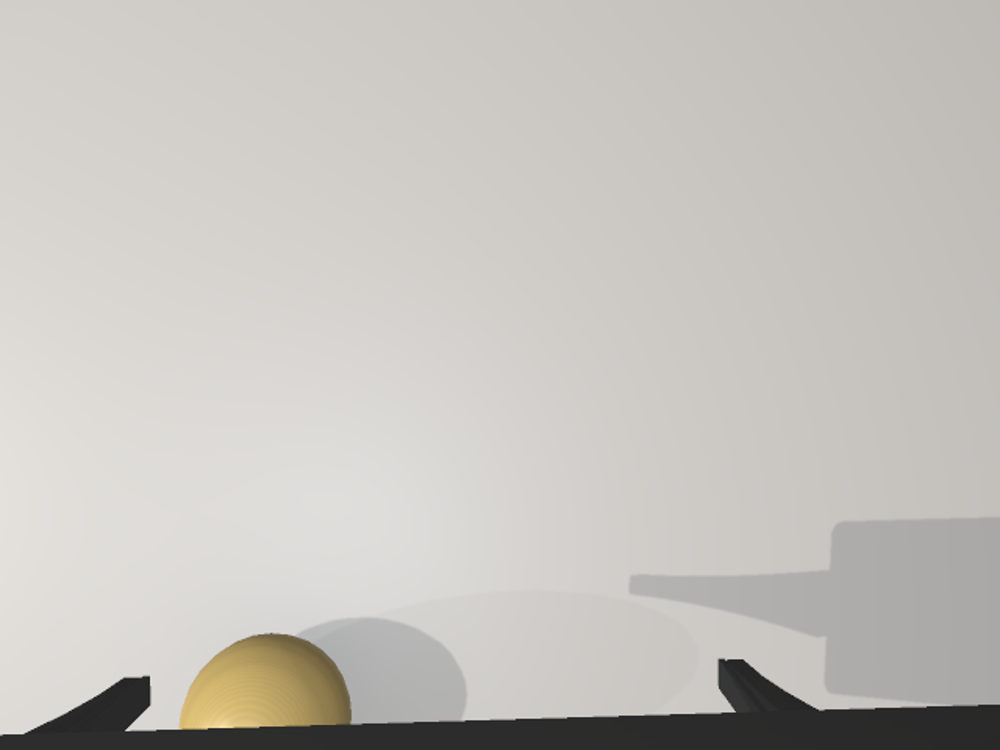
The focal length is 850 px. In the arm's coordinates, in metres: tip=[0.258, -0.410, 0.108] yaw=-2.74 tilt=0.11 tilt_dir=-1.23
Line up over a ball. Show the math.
Ball: at (267, 686)
Where the gripper would land: (455, 590)
Offset right in the picture ≈ -0.045 m
Offset up in the picture ≈ -0.016 m
Picture right, in the arm's axes = (cos(yaw), sin(yaw)) = (cos(-2.74), sin(-2.74)) = (-0.920, -0.391)
Picture up, in the arm's axes = (-sin(yaw), cos(yaw)) = (0.391, -0.920)
Move = offset right × picture right + offset up × picture up = -0.045 × (-0.920, -0.391) + (-0.016) × (0.391, -0.920) = (0.035, 0.032) m
Target = tip + move = (0.258, -0.410) + (0.035, 0.032) = (0.293, -0.378) m
Distance to move = √(0.035² + 0.032²) = 0.047 m
Lined up already (within 0.02 m)? 0.047 ≥ 0.02, so no
